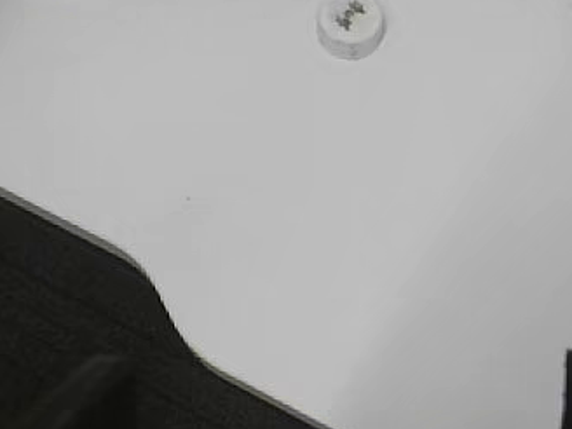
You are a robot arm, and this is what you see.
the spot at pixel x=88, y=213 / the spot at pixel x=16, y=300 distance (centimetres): 84.7
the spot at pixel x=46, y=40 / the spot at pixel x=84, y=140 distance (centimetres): 5.3
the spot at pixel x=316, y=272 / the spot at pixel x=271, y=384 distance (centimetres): 4.8
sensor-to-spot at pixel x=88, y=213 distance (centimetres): 36.1
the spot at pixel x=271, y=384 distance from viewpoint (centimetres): 33.2
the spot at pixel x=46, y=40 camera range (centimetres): 39.4
